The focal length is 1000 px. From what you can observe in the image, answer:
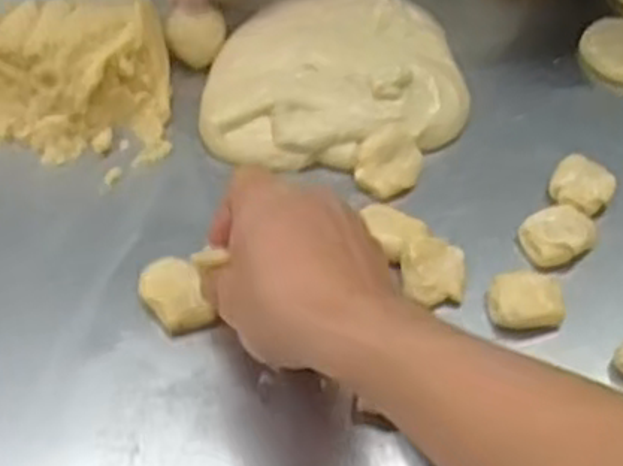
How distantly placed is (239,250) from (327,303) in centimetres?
5.8

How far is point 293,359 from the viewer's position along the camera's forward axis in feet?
1.433

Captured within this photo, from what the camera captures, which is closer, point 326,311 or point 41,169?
point 326,311

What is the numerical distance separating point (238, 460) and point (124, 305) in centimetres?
12.5

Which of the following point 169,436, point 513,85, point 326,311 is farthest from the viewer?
point 513,85

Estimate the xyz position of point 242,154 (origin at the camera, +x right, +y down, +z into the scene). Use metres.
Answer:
(-0.045, -0.051, 0.653)

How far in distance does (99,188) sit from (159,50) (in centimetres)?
11.3

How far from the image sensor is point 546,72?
2.443ft

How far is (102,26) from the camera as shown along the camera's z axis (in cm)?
66.7

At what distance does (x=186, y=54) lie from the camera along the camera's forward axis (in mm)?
721

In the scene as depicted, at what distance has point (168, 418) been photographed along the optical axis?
0.531 meters

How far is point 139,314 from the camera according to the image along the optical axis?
57.7 cm

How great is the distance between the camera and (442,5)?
31.94 inches

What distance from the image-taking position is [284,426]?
532 millimetres

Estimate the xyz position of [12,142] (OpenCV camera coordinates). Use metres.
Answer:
(-0.196, -0.059, 0.664)

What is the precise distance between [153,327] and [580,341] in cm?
24.9

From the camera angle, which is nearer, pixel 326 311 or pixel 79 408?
pixel 326 311

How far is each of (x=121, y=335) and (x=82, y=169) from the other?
0.134m

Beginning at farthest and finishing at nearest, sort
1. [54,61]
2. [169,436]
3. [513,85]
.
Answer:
[513,85] > [54,61] > [169,436]

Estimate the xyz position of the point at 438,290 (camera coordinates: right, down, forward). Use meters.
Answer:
(0.075, 0.034, 0.583)

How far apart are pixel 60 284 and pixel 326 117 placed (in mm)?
201

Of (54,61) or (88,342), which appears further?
(54,61)

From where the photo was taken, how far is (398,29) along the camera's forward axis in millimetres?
709
